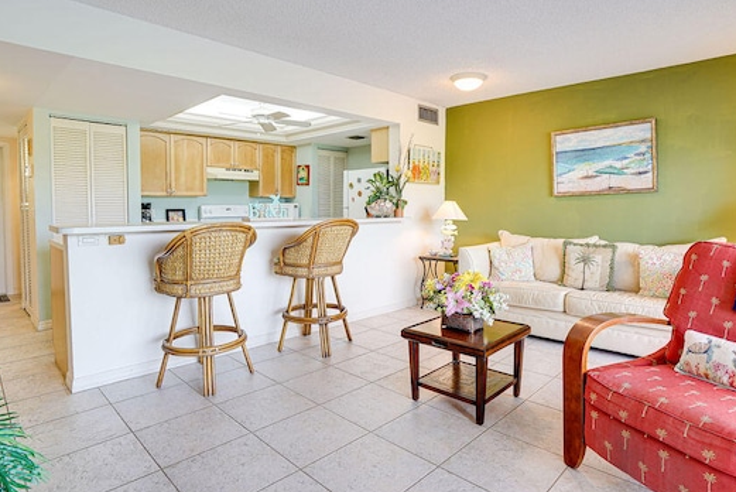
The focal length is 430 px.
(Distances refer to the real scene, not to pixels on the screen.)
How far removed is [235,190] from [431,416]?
5.38 metres

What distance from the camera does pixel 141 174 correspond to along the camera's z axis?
5.66 metres

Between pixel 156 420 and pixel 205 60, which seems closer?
pixel 156 420

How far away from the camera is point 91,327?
297 centimetres

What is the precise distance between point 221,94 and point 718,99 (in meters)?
4.15

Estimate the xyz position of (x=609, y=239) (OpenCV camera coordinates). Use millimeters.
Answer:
(2389, -66, 4118)

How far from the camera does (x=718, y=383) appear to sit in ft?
5.51

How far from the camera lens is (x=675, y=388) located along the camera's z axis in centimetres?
165

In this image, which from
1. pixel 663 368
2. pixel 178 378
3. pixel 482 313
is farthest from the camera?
pixel 178 378

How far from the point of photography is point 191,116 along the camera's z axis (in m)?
5.75

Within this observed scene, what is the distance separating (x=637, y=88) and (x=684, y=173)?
0.89 metres

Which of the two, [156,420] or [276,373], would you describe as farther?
[276,373]

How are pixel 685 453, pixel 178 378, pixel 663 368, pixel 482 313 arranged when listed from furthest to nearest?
1. pixel 178 378
2. pixel 482 313
3. pixel 663 368
4. pixel 685 453

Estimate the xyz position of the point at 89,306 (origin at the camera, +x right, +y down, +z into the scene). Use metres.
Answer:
(-1.81, 0.39, 2.96)

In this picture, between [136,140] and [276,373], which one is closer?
[276,373]

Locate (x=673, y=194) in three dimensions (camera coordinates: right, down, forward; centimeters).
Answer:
(275, -47, 370)

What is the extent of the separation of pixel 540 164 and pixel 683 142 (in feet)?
4.26

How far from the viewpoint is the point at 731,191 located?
341 cm

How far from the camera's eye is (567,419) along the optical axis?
1.95 m

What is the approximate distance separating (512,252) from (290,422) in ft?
8.78

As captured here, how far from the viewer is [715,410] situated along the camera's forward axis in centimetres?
146

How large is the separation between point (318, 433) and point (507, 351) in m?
1.85

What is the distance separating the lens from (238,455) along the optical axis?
2146 millimetres
